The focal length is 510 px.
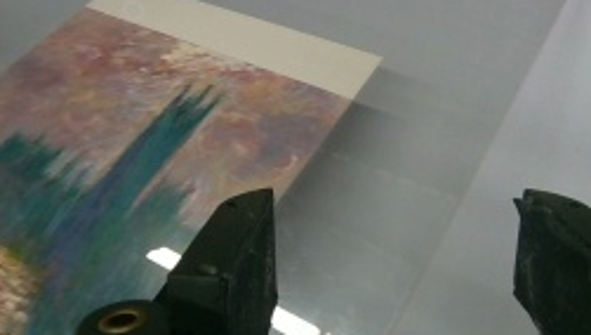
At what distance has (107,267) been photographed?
148mm

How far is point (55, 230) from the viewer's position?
0.159 meters

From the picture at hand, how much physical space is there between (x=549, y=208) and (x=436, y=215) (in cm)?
9.2

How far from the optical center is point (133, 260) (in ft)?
0.483

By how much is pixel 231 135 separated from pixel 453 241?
0.082 metres

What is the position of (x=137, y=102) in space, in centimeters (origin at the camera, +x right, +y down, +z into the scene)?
(-5.4, -2.2, 18.7)

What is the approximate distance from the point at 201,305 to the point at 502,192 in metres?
0.134

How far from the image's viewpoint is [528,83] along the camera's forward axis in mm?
189

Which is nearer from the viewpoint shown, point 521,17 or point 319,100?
point 319,100

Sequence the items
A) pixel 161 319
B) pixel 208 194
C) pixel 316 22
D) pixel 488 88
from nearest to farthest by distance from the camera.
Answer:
1. pixel 161 319
2. pixel 208 194
3. pixel 488 88
4. pixel 316 22

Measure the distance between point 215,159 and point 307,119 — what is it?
0.104 feet

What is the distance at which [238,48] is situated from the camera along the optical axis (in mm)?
195

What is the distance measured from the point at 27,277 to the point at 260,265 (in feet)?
0.317

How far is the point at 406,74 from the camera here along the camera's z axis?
206 millimetres

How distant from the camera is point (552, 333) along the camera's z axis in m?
0.079

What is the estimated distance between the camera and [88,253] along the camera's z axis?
0.152m

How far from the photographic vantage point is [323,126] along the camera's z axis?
0.165m

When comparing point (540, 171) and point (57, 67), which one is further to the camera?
point (57, 67)

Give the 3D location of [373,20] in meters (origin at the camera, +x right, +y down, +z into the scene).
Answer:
(0.035, -0.064, 0.224)

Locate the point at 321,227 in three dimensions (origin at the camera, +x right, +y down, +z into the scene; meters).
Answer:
(0.010, 0.022, 0.186)

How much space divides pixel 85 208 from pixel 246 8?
5.11 inches

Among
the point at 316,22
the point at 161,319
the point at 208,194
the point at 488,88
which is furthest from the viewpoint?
the point at 316,22

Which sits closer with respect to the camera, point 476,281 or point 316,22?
point 476,281
